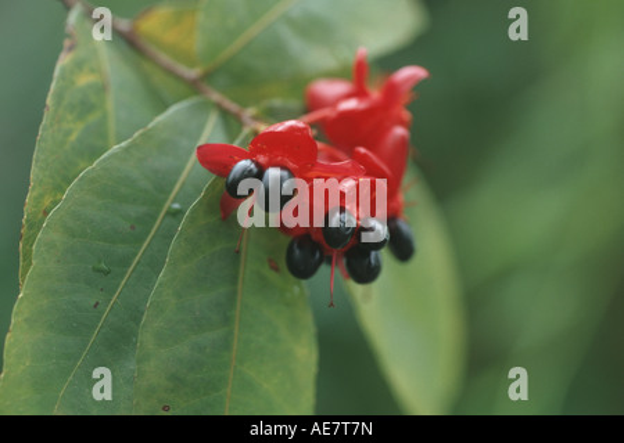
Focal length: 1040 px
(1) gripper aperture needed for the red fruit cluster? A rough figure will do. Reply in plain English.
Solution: Approximately 4 centimetres.
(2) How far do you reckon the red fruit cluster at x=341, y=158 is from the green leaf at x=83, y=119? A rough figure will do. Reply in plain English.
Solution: Roughly 5 centimetres in a straight line.
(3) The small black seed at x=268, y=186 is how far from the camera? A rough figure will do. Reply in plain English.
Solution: It's 18 centimetres away.
